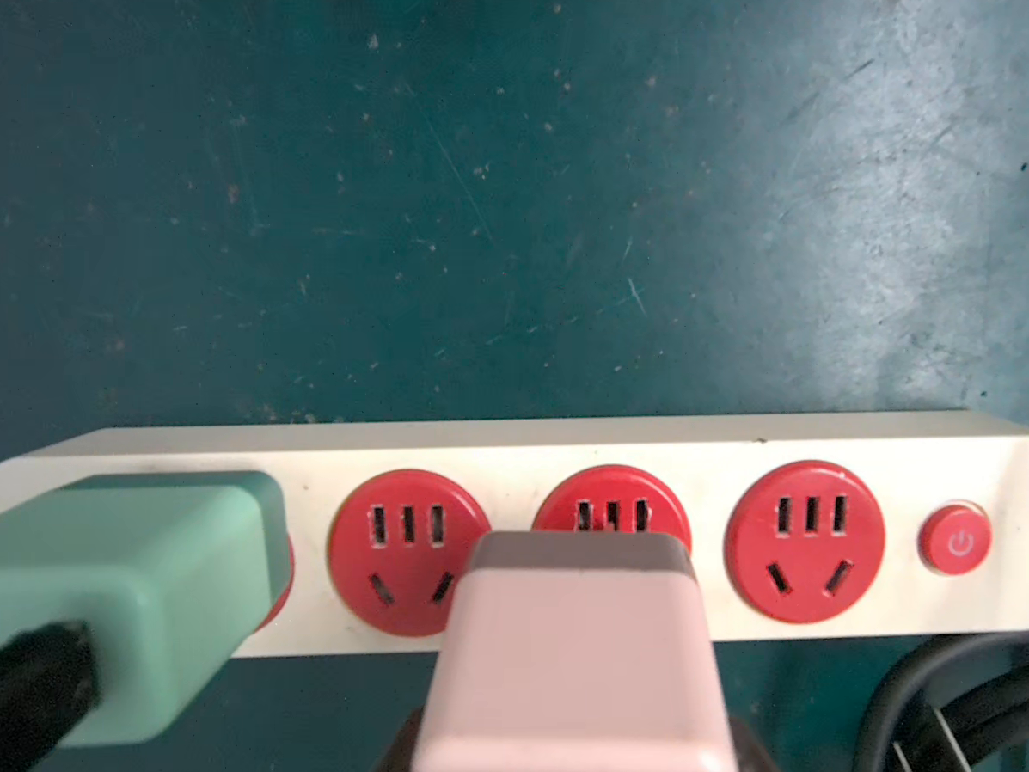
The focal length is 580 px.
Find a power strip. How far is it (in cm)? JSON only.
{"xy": [949, 468], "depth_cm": 13.3}
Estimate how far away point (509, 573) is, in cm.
9.3
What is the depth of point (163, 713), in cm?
8.3
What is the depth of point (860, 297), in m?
0.153
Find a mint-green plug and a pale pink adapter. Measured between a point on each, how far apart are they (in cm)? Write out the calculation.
Mint-green plug: at (158, 558), depth ≈ 8.4 cm
Pale pink adapter: at (577, 719), depth ≈ 7.1 cm
Gap across the image ≈ 6.3 cm
Depth gap = 8.4 - 7.1 = 1.3 cm
Total distance = √(gap across the image² + depth gap²) = √(6.3² + 1.3²) = 6.4 cm
